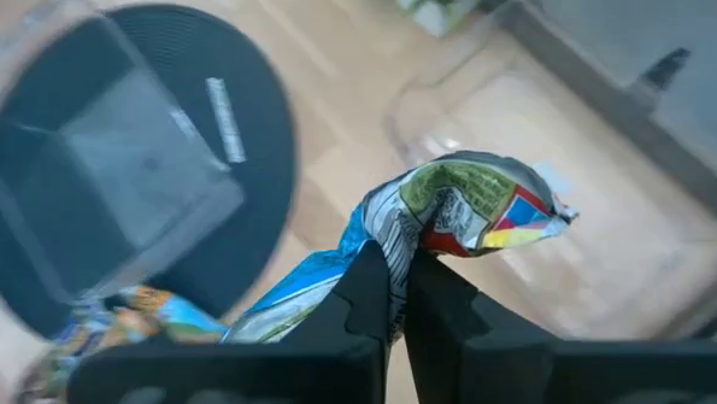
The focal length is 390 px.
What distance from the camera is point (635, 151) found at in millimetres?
354

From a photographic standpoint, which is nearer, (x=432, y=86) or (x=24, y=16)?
(x=432, y=86)

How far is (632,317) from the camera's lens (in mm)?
339

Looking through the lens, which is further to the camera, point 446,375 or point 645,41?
point 645,41

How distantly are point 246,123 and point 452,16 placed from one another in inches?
8.91

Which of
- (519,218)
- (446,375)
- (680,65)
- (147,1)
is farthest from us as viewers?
(147,1)

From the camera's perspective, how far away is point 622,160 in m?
0.356

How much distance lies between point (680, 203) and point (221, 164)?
43.0cm

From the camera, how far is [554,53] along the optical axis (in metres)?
0.366

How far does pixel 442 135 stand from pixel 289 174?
0.512ft

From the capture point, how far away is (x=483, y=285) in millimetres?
357

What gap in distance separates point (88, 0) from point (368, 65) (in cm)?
35.0

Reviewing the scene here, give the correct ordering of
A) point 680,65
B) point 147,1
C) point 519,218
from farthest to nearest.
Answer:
point 147,1 → point 680,65 → point 519,218

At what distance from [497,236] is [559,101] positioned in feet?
1.088

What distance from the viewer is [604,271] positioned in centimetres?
34.7

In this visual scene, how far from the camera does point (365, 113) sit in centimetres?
39.4

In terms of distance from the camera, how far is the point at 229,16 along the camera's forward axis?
42.7 cm

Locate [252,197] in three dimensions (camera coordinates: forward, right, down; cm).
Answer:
(39.1, -10.7, -0.5)

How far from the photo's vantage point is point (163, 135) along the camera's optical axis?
41.0cm

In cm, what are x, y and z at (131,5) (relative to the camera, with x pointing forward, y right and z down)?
(44.0, -26.5, -22.9)

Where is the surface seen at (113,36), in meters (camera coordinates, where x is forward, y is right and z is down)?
(0.435, -0.282, -0.190)

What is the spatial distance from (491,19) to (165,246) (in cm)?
40.1

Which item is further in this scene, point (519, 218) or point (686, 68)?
point (686, 68)
